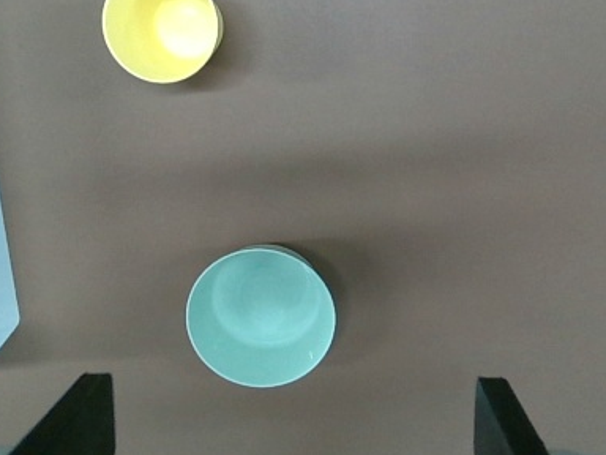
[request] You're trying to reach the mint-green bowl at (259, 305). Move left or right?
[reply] Left.
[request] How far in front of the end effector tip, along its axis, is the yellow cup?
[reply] About 325 mm.
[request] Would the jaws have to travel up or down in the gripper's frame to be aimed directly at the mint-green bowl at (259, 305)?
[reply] Down.
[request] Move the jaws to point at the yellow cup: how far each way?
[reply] 126 mm to the left, 144 mm up.
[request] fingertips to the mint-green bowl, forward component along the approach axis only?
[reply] About 368 mm.
